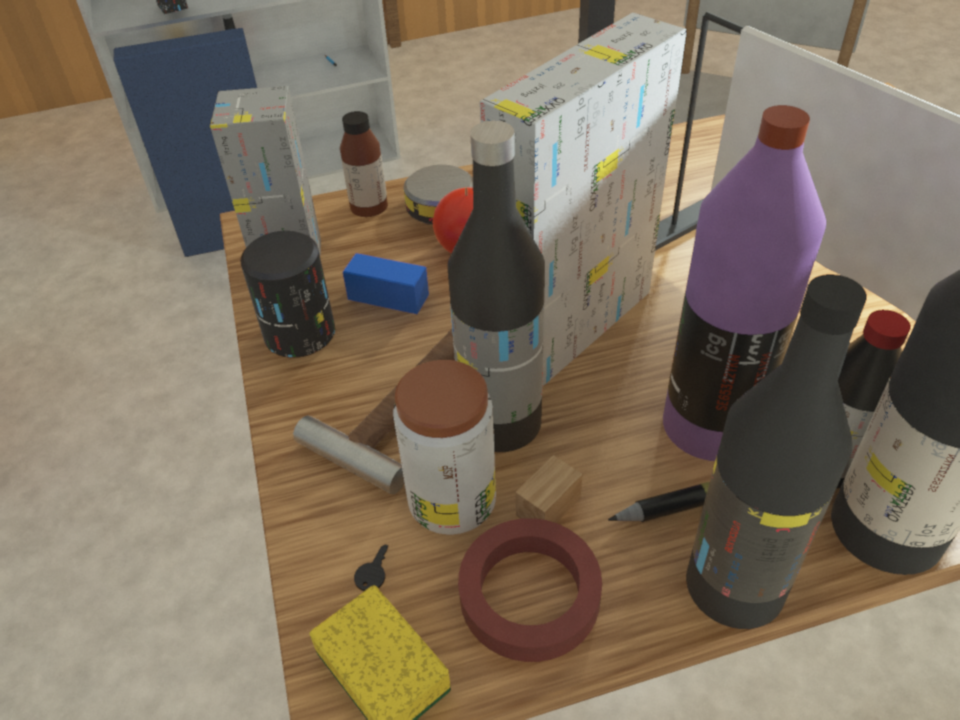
Prompt: what depth is the jar @ (446,445) at
No need to be exact.
Response: 61 centimeters.

Prompt: what depth is the block @ (386,283) at
No need to be exact.
Response: 88 centimeters.

Prompt: what depth is the bottle @ (777,467) at
No need to be exact.
Response: 50 centimeters.

